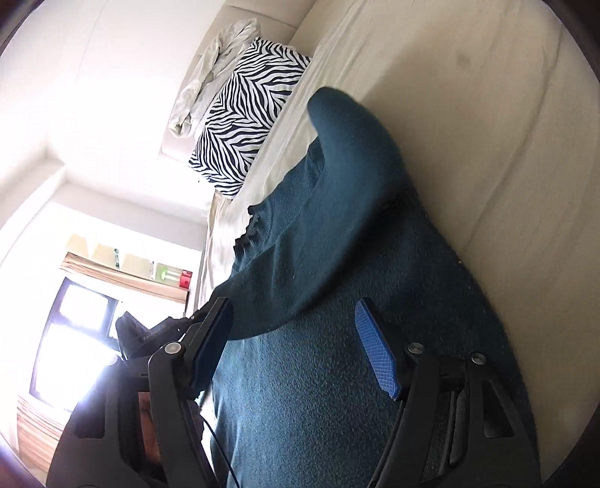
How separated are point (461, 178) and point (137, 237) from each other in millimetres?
2844

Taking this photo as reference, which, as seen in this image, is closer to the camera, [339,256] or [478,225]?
[478,225]

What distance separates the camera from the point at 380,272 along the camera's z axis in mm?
140

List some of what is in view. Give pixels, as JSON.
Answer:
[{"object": "bright window", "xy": [71, 330]}]

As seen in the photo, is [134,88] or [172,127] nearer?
[172,127]

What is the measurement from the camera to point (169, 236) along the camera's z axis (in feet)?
7.729

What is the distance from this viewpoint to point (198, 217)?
2611mm

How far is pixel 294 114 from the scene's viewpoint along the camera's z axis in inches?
17.81

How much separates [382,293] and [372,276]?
0.015 meters

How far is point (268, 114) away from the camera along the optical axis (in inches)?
25.95

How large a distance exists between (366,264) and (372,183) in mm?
55

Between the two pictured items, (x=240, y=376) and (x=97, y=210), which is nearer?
(x=240, y=376)

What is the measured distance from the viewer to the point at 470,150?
97 millimetres

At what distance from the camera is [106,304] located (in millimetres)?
2268

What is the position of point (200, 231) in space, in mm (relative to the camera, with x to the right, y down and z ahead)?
(-1120, -99, 2592)

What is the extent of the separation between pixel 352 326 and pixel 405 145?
0.137 m

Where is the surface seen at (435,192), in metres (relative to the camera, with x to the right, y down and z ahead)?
(0.085, -0.029, 0.119)

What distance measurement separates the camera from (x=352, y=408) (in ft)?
0.383
